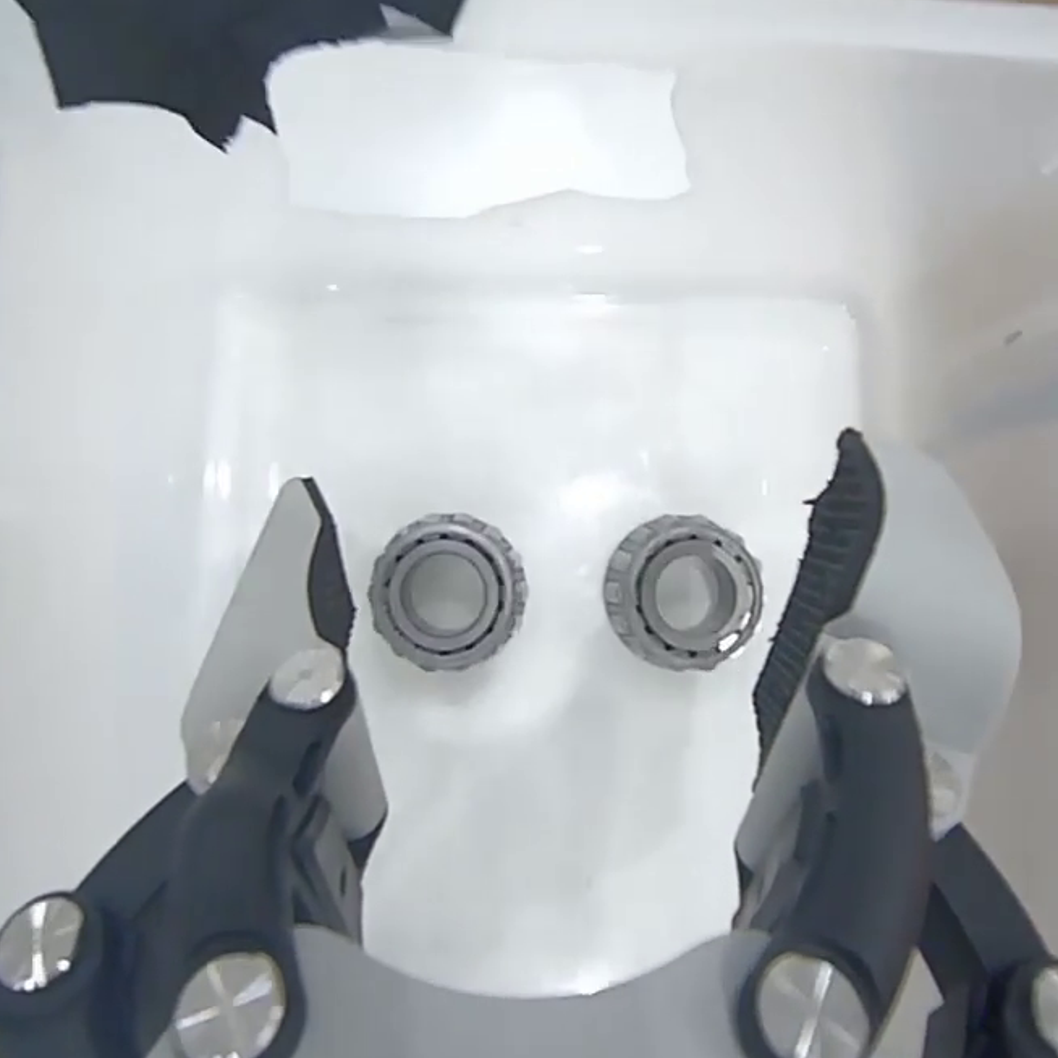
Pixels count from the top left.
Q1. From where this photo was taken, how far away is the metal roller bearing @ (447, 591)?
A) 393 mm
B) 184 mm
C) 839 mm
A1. B

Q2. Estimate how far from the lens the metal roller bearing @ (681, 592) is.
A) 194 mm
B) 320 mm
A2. A

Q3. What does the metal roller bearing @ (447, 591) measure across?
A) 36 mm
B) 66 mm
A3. A

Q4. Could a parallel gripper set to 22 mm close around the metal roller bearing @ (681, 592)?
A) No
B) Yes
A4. A

